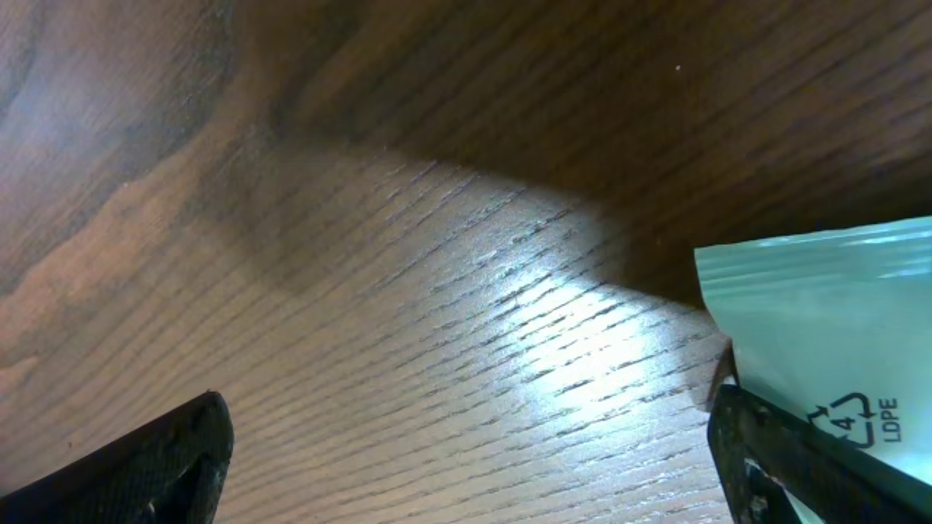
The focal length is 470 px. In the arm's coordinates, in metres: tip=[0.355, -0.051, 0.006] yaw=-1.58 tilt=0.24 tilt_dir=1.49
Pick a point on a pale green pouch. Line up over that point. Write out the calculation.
Pale green pouch: pixel (820, 296)
Going straight down, the gripper lands at: (480, 376)
Error right in the image ~ 0.058 m
Error up in the image ~ 0.035 m
Image right, in the arm's axes = (cos(yaw), sin(yaw)) = (cos(-1.58), sin(-1.58)) = (-0.009, -1.000)
Image up, in the arm's axes = (-sin(yaw), cos(yaw)) = (1.000, -0.009)
Move = error right * image right + error up * image up = 0.058 * (-0.009, -1.000) + 0.035 * (1.000, -0.009) = (0.034, -0.058) m
Target = tip + move = (0.355, -0.051) + (0.034, -0.058) = (0.389, -0.109) m
Length of the move = sqrt(0.034**2 + (-0.058)**2) = 0.067 m
Lined up already (within 0.02 m)? 0.067 >= 0.02, so no
